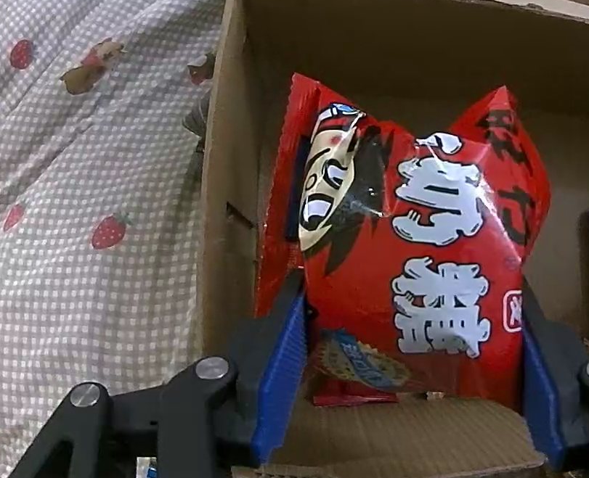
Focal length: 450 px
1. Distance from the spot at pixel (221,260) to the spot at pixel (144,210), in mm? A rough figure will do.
My estimate is 134 mm.
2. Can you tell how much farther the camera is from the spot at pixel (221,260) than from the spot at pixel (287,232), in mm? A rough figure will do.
Close to 36 mm.
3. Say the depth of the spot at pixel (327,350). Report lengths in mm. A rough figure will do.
107 mm or so.
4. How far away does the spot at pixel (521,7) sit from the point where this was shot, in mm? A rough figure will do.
That's 144 mm.
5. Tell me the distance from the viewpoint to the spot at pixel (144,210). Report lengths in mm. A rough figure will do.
About 272 mm.
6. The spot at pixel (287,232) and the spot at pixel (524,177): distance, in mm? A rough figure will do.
roughly 65 mm
